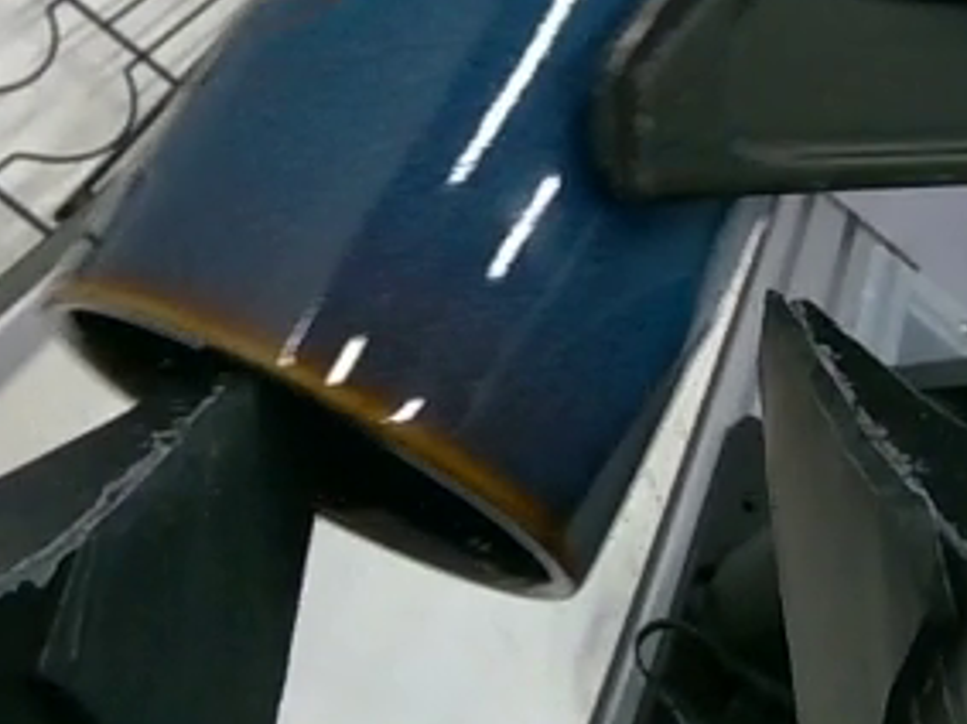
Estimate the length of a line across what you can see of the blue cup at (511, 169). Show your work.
Physical span ≈ 5.6 cm
Edges: (247, 12), (708, 286)
Span in pixels = √((708 - 247)² + (286 - 12)²) = 536 px
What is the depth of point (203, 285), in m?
0.121
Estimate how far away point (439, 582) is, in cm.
46.1
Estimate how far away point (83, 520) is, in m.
0.083
